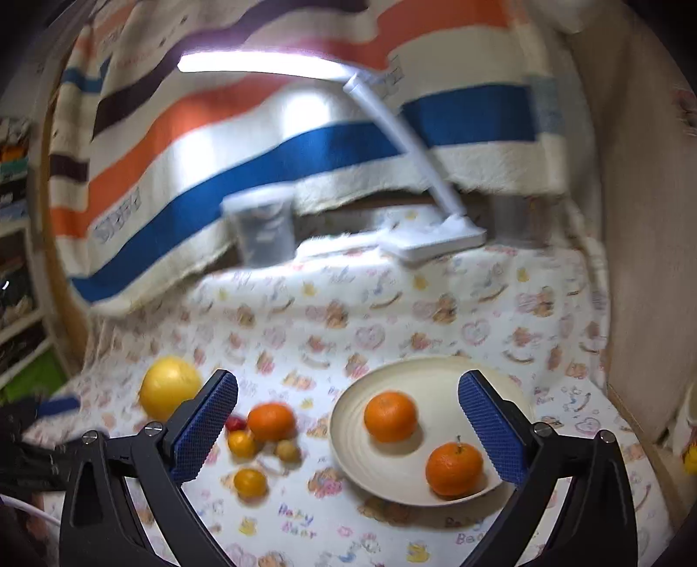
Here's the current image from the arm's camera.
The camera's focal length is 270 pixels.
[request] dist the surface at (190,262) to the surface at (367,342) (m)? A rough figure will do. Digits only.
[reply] 0.27
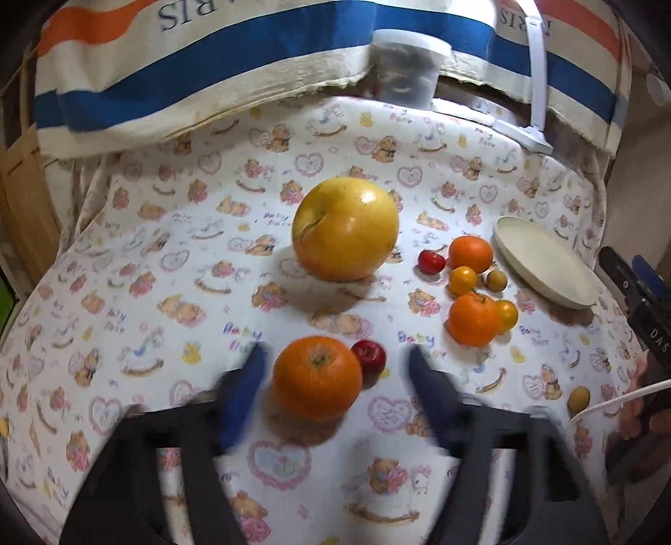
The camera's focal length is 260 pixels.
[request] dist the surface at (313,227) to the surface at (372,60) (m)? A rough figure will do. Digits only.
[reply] 0.26
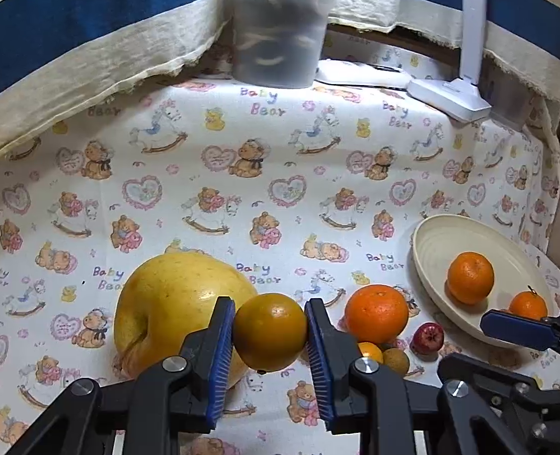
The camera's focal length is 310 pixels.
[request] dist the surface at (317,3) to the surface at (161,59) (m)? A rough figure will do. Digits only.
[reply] 0.13
